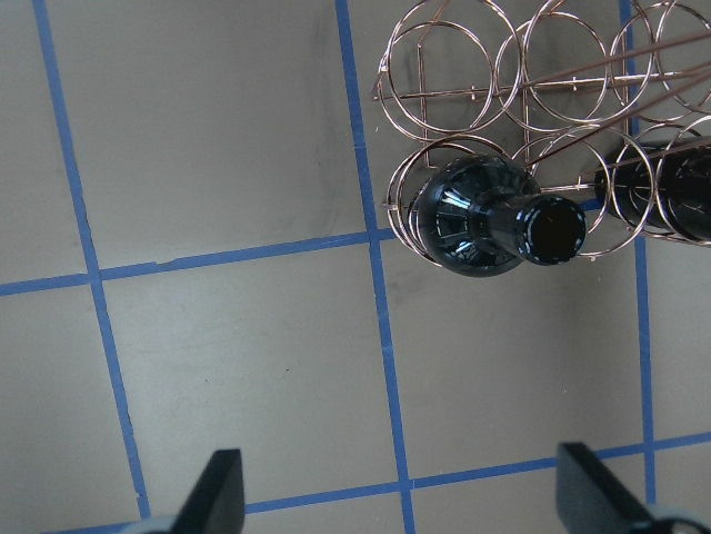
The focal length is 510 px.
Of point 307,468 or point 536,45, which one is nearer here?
point 536,45

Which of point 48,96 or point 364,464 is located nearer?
point 48,96

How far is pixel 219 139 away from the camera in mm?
432

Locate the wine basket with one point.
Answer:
[517,69]

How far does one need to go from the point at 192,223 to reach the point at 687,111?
43.8 cm

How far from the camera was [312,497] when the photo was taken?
48.4 cm

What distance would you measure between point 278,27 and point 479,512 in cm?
47.5

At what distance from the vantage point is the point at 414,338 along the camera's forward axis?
0.465 m

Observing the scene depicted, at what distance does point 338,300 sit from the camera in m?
0.457

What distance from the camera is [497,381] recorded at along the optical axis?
474mm

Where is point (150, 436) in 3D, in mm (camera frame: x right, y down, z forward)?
(-194, 158, 469)

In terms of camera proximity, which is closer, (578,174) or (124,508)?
(578,174)

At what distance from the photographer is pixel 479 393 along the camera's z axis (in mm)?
475

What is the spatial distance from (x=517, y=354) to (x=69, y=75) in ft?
1.486

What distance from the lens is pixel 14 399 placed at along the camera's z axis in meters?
0.459

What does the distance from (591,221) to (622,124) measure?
87 millimetres

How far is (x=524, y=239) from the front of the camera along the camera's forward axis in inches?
7.83

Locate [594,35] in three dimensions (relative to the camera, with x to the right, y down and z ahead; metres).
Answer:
(0.194, -0.191, 0.427)
